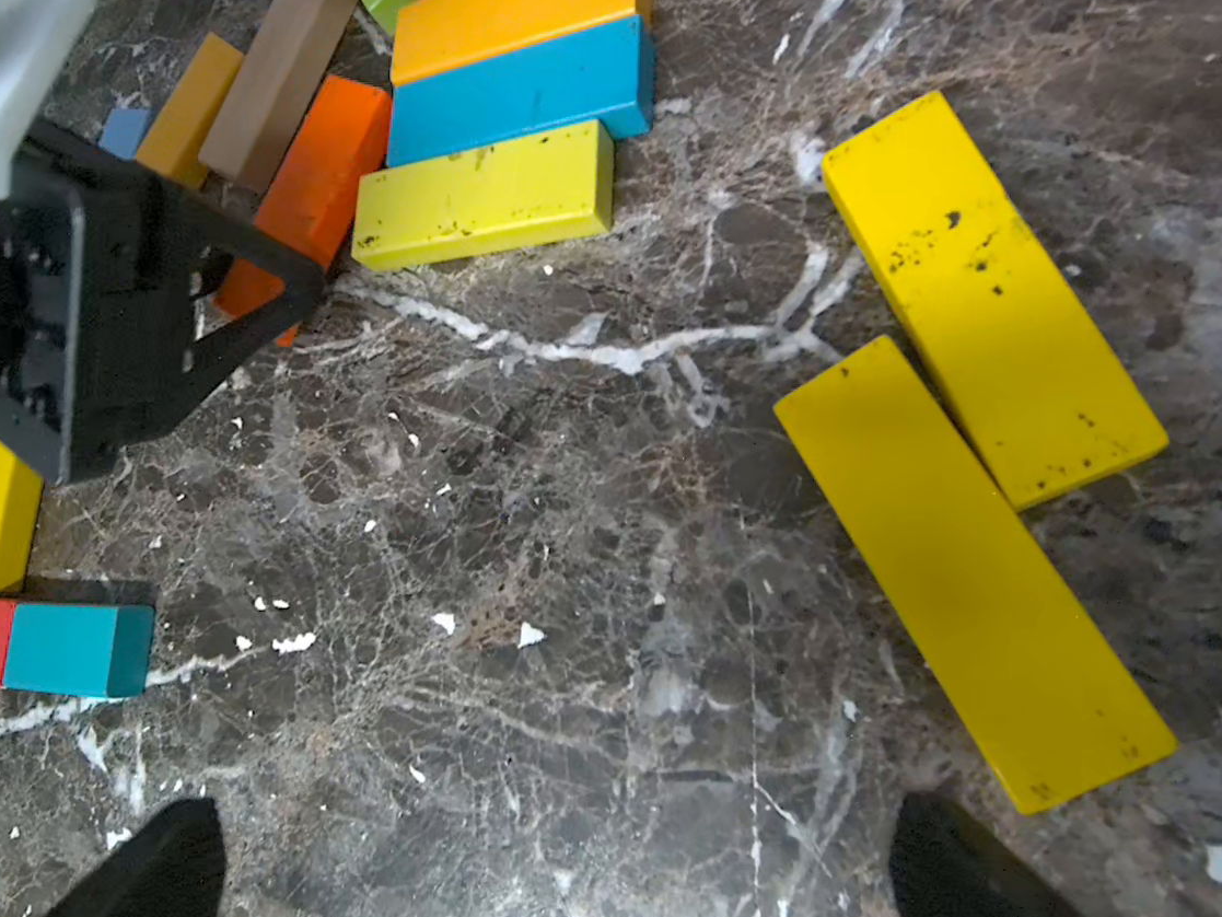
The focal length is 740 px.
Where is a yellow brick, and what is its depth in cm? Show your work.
Position in the image: (524, 192)
Endpoints: (473, 149), (491, 252)
Apparent size = sqrt((491 - 473)**2 + (252 - 149)**2) = 105 px
Physical size ~ 3.1 cm
Distance from the camera = focal length * physical size / apparent size = 740 * 3.1 / 105 = 21.8 cm
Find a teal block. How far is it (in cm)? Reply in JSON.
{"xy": [79, 648], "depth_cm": 26.3}
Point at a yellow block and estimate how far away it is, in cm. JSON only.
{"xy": [1056, 711], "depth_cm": 14.2}
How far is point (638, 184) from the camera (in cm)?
22.4
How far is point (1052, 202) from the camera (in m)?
0.174
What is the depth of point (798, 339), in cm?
19.3
